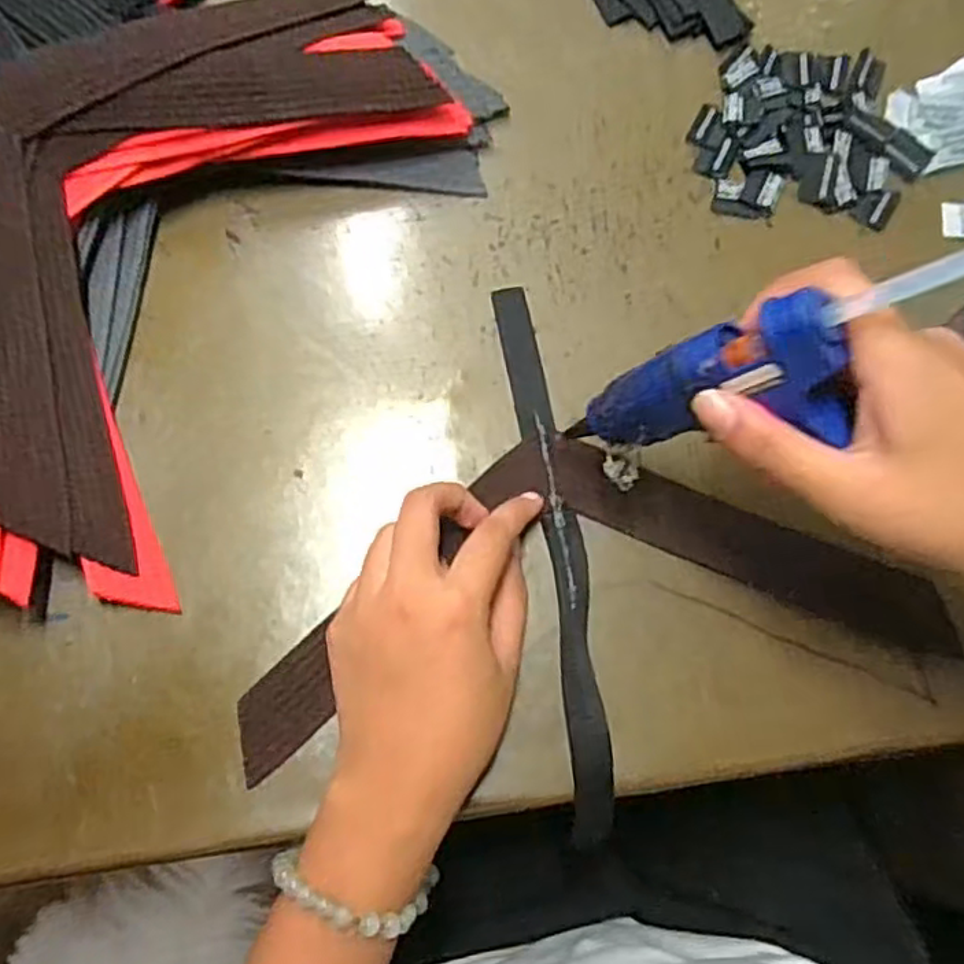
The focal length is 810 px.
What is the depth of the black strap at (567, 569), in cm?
36.5
